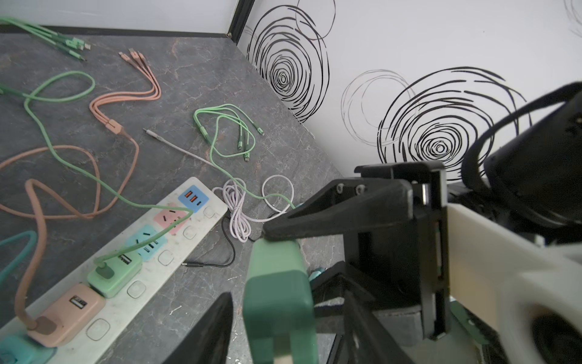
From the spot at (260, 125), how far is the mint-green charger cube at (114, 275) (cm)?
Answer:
42.2
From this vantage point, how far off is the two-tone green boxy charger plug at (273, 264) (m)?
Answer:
0.091
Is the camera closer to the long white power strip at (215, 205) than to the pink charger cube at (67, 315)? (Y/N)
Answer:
N.
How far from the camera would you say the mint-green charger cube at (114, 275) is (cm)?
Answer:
19.8
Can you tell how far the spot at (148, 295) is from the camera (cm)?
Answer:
24.1
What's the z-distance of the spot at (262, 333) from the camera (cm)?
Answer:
7.3
